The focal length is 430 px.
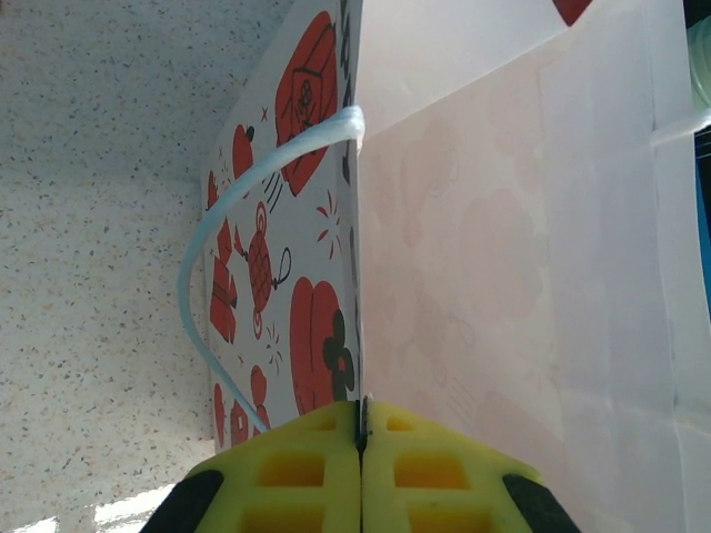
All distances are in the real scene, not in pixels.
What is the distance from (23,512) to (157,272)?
16.5cm

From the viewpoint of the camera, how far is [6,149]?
0.28 m

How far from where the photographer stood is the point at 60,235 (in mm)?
287

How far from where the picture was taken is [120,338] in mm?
297

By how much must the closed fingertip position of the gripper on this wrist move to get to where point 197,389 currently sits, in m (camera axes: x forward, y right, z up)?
(0.223, -0.117, -0.056)

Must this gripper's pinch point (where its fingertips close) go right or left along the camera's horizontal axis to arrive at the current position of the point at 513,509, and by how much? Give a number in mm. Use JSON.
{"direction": "right", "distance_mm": 19}

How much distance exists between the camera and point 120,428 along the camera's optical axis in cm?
29.1

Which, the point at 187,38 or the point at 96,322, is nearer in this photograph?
the point at 96,322

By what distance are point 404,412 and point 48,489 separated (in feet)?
0.98

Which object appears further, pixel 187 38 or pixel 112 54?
pixel 187 38

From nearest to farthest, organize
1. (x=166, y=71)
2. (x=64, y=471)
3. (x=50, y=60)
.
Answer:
1. (x=64, y=471)
2. (x=50, y=60)
3. (x=166, y=71)

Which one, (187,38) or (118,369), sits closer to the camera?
(118,369)

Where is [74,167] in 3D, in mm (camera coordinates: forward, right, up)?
(296, -194, 68)

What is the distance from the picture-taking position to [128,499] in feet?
0.94

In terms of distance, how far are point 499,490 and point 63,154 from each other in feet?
1.11

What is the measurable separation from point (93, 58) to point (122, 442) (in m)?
0.27

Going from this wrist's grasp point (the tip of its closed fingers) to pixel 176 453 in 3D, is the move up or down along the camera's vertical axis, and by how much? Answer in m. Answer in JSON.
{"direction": "down", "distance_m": 0.099}

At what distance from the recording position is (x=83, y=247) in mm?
293

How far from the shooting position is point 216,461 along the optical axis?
0.214ft

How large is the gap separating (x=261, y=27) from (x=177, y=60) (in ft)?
0.27

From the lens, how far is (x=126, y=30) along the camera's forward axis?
32.1 centimetres

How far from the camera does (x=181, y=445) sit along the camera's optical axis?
1.006 ft

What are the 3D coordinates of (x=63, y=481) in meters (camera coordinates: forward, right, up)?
(0.273, -0.186, -0.138)

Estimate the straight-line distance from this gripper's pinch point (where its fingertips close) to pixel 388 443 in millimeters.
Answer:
24

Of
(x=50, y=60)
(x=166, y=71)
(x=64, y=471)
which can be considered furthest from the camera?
(x=166, y=71)

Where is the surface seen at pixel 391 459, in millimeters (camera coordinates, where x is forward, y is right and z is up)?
(67, 6, -30)

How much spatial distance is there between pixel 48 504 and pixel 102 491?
0.096 feet
